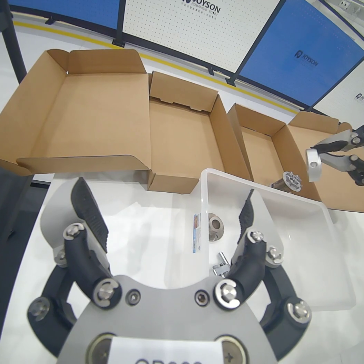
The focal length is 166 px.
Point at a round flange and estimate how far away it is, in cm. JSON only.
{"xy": [216, 226], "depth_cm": 33.2}
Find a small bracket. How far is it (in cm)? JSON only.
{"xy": [222, 263], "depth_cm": 30.8}
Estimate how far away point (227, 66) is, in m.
1.945
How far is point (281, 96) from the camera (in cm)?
226.0
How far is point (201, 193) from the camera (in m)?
0.260
